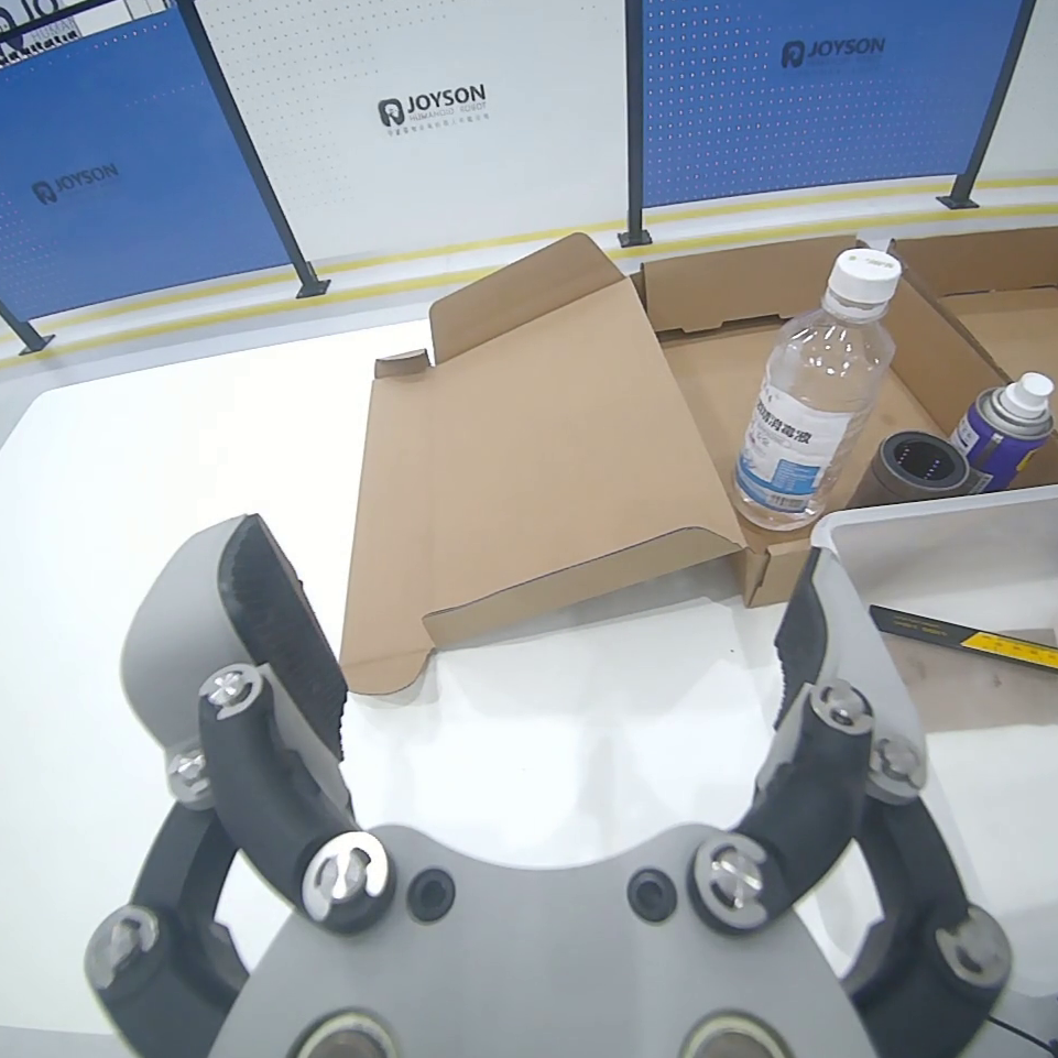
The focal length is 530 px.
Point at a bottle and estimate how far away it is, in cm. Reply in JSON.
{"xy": [809, 404], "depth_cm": 28.9}
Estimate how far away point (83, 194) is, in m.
2.010
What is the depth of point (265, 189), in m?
2.072
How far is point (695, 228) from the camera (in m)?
2.272
